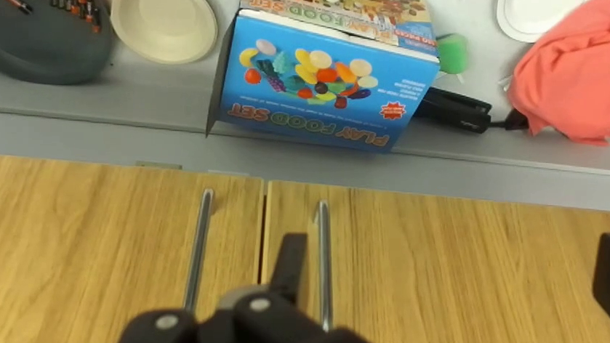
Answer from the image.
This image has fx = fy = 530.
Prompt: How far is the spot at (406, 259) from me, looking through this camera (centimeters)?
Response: 36.8 centimeters

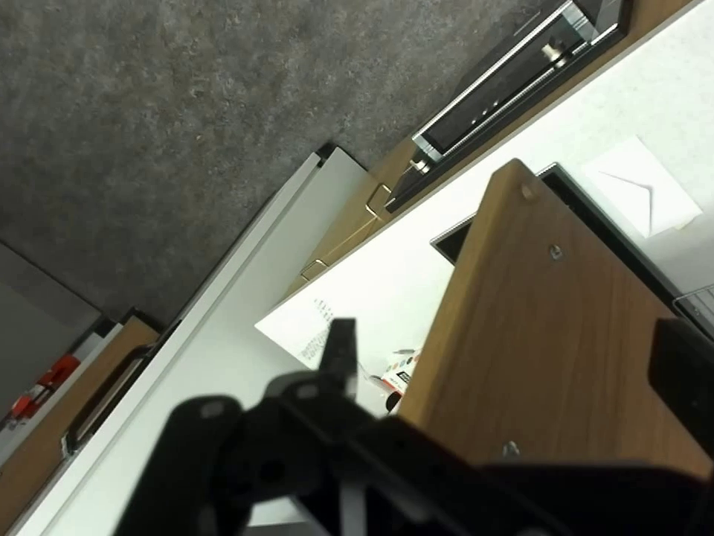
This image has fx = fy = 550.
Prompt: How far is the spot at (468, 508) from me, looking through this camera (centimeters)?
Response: 7.5 centimeters

